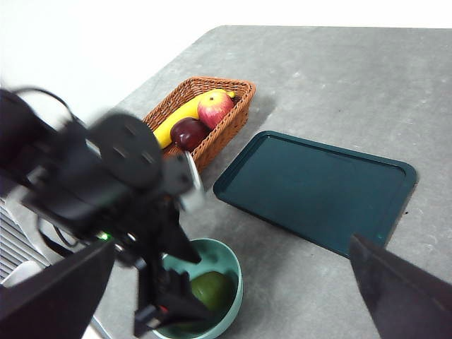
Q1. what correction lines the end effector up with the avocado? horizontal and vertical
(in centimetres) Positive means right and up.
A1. [-2.2, -18.9]

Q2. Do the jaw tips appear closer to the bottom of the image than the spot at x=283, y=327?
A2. no

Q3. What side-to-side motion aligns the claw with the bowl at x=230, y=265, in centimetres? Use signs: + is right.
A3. -0.2

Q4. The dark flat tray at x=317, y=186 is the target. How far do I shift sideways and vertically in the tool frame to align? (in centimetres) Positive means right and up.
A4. [12.5, -12.1]

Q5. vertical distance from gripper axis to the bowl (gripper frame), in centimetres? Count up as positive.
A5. -18.2

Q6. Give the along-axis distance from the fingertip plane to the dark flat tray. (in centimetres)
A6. 32.0

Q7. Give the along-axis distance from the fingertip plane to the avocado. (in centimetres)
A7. 18.4

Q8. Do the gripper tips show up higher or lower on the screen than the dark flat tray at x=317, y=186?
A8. lower

